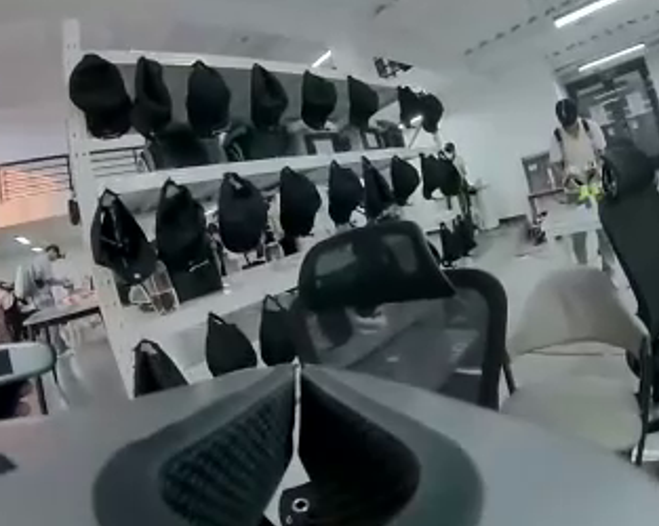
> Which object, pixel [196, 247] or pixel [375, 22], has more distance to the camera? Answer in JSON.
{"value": "pixel [375, 22]"}
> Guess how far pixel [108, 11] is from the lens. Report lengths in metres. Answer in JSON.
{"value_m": 1.36}
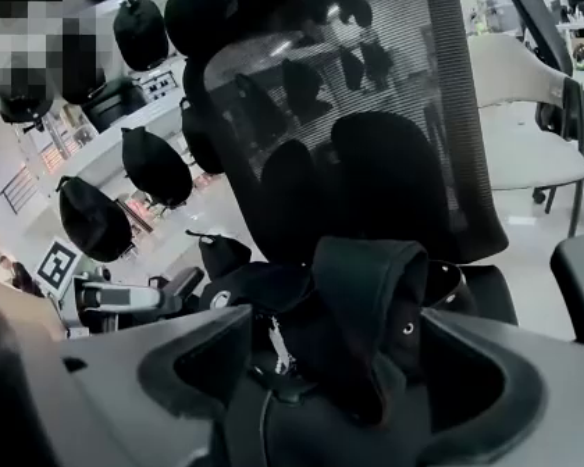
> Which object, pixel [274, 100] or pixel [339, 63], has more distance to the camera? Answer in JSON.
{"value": "pixel [274, 100]"}
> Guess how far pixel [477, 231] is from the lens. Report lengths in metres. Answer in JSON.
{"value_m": 0.23}
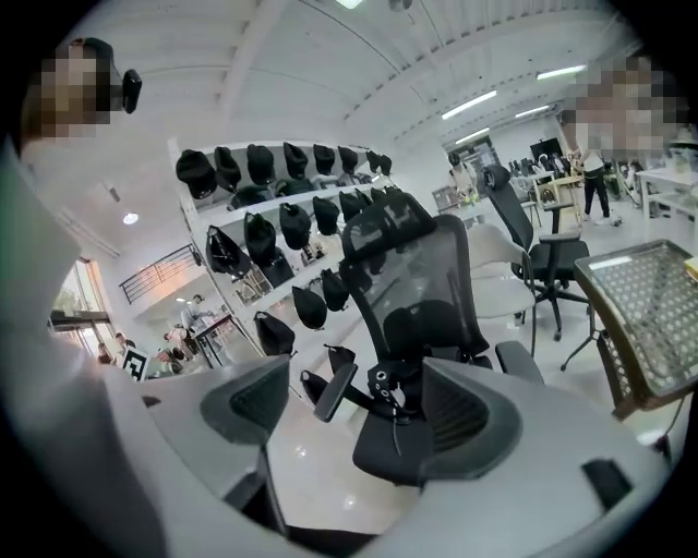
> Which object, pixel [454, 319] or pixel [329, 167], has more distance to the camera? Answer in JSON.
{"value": "pixel [329, 167]"}
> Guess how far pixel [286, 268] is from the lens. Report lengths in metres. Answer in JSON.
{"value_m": 0.99}
